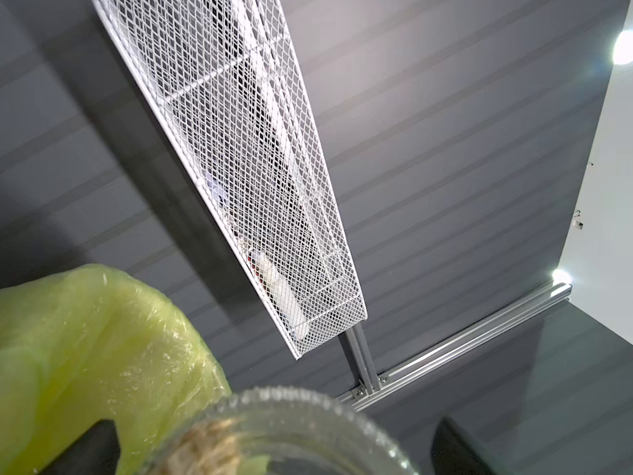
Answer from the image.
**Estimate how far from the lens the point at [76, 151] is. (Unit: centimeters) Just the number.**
31.7

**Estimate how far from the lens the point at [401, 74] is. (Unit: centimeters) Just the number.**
42.2

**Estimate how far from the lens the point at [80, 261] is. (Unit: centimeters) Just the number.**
37.2

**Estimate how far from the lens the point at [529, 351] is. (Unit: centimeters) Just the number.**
76.3

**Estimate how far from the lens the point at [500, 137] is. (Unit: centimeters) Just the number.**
53.7

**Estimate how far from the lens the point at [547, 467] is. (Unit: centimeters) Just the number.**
61.5

